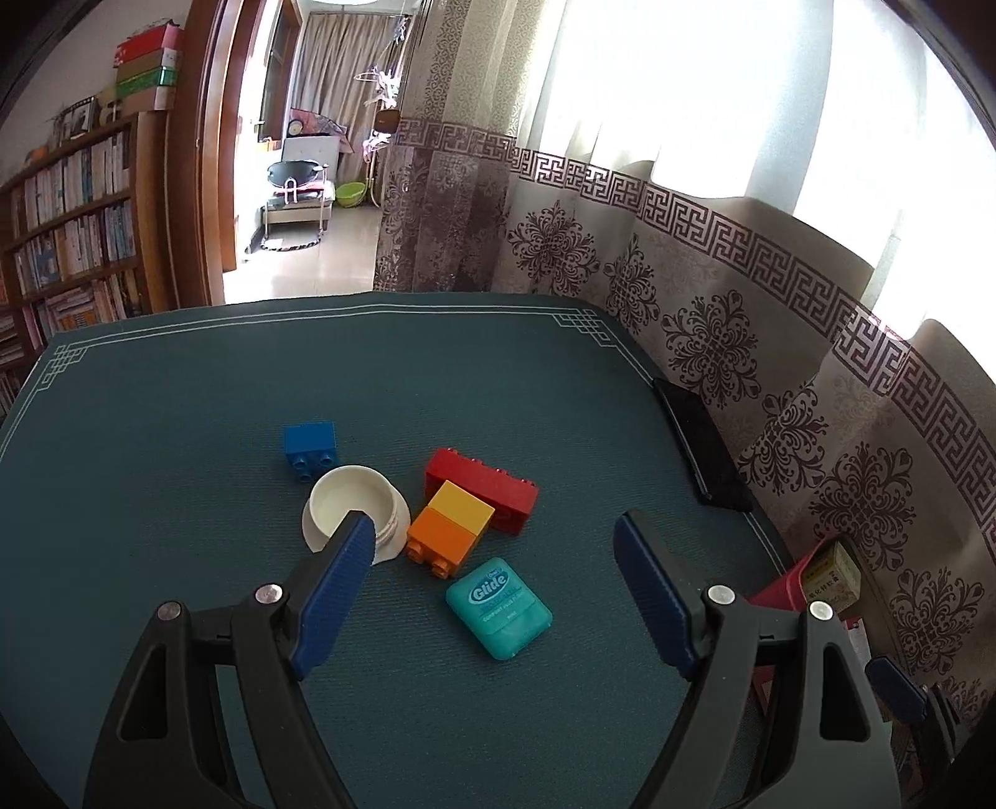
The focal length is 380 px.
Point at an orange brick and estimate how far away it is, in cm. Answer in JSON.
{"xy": [437, 543], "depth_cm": 18.4}
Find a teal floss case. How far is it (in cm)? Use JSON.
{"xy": [496, 605], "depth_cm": 18.0}
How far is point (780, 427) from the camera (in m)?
0.268
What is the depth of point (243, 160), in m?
1.697
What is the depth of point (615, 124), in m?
0.368
